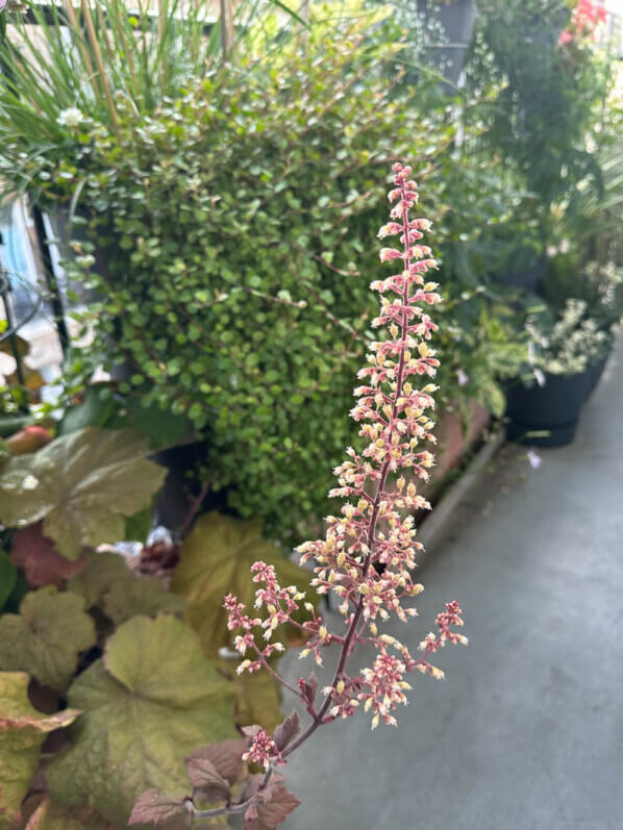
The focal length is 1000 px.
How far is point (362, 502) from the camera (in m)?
0.453
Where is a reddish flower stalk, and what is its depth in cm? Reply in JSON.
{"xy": [369, 512], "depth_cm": 45.4}
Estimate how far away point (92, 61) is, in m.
0.745
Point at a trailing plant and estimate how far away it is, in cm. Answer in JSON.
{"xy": [247, 259], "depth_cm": 77.4}
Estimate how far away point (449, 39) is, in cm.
104.5
